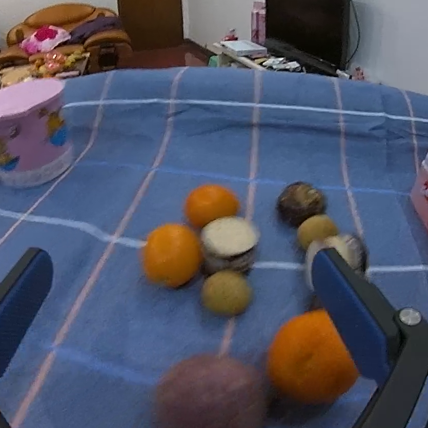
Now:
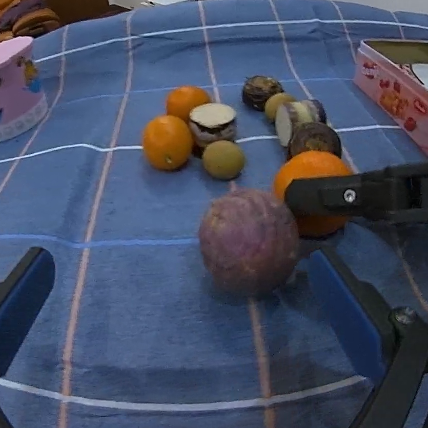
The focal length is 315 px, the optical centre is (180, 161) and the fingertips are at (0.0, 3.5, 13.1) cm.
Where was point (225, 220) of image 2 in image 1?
[177, 390]
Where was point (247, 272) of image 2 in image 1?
out of view
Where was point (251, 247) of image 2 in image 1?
[193, 426]
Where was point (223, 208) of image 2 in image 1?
[181, 375]
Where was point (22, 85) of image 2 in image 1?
[43, 137]
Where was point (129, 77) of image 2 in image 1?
[161, 148]
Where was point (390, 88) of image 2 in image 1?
out of view
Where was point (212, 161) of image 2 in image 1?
[209, 299]
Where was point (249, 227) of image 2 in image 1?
[197, 407]
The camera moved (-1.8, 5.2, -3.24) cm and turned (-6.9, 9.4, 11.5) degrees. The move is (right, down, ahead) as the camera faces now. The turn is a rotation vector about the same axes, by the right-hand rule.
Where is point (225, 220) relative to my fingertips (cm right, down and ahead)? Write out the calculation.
In image 1: (177, 390)
Lens distortion: too large to triangulate
Estimated depth: about 12.7 cm
Right of the camera = (x - centre x) * depth / focal length = (225 - 180) * 12.7 / 315 = 1.8 cm
Down from the camera = (y - centre y) * depth / focal length = (220 - 161) * 12.7 / 315 = 2.4 cm
From the fingertips = (right, down, depth) - fingertips = (1.8, 2.4, 12.7) - (0.0, 3.5, 13.1) = (1.8, -1.1, -0.4) cm
If I closed now, would that point be between the fingertips? maybe
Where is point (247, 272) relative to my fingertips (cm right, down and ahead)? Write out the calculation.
In image 1: out of view, so can't triangulate
Estimated depth: about 12.0 cm
Right of the camera: about 2.7 cm
Down from the camera: about 4.5 cm
From the fingertips = (right, down, depth) - fingertips = (2.7, 4.5, 12.0) - (0.0, 3.5, 13.1) = (2.7, 1.0, -1.1) cm
If I closed now, would that point be between the fingertips? maybe
